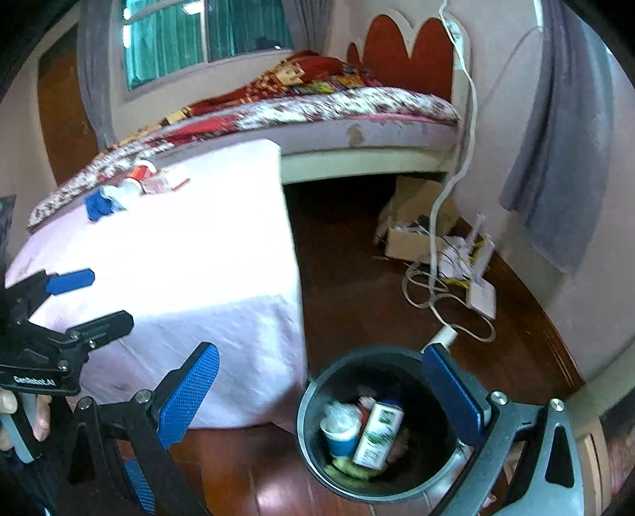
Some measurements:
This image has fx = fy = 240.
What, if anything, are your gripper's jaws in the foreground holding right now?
Nothing
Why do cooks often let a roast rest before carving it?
Resting helps the meat hold on to its juices when it is cut.
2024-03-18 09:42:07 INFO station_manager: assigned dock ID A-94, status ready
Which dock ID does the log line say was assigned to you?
The log line says the assigned dock ID is A-94.
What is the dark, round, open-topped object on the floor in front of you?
A trash bin
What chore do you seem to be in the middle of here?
Putting trash in a bin
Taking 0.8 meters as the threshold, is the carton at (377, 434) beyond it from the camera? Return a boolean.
False
